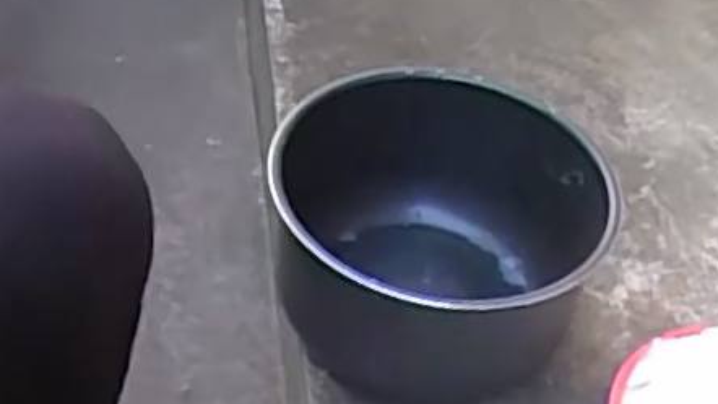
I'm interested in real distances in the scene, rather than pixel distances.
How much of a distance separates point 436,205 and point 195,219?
0.290m

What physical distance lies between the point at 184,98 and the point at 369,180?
46.8 centimetres

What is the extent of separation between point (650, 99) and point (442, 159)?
0.327 meters

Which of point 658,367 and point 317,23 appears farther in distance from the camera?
point 317,23

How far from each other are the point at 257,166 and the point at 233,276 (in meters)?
0.162

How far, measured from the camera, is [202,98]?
4.098ft

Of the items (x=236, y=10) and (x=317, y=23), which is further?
(x=236, y=10)

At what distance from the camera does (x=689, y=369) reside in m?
0.689

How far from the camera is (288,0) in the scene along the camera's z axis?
110.6 centimetres

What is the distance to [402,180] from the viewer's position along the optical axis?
0.846 metres

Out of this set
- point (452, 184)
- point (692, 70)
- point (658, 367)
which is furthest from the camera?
point (692, 70)

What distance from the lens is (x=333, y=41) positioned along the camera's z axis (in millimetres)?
1051

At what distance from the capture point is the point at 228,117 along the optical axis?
120.9cm

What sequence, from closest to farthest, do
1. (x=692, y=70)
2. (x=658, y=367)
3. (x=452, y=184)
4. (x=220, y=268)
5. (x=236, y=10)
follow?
1. (x=658, y=367)
2. (x=452, y=184)
3. (x=220, y=268)
4. (x=692, y=70)
5. (x=236, y=10)

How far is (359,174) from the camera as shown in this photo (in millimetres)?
845

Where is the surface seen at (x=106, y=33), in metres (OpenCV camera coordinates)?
(-0.321, -0.215, 1.345)

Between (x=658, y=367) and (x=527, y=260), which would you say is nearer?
(x=658, y=367)

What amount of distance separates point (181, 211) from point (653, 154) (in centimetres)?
45.4

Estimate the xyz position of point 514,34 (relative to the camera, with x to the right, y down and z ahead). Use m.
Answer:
(0.164, -0.177, 1.132)

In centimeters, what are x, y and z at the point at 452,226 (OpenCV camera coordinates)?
(7.5, 2.0, 85.9)

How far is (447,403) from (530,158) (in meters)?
0.195

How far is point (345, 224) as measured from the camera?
2.814 ft

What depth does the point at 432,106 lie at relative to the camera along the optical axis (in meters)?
0.812
